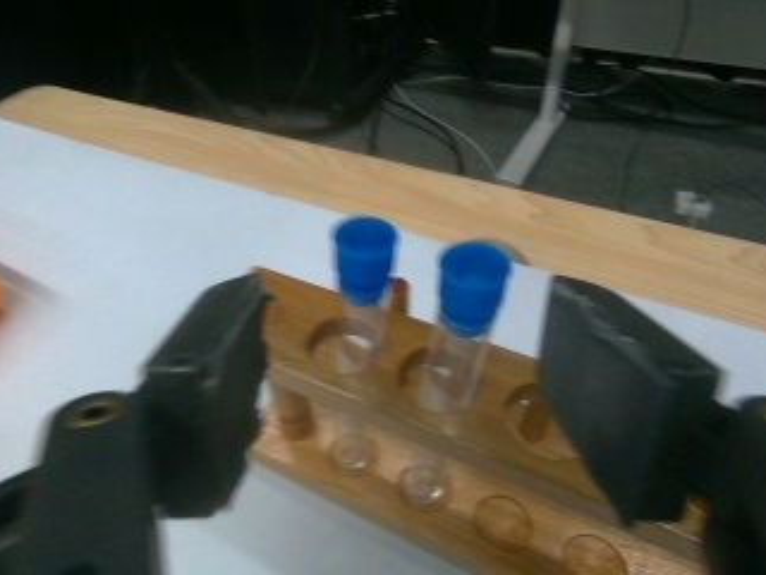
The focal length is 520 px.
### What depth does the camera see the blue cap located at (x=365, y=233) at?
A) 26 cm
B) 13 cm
B

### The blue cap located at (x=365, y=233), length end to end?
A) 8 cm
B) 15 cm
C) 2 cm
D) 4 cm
C

